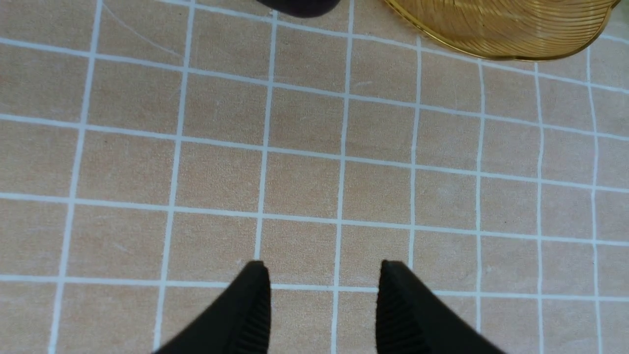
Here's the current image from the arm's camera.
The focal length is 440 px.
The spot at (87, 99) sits 24cm from the camera.
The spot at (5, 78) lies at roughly 23cm from the camera.
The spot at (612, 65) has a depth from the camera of 36cm.
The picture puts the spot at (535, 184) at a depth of 32cm.
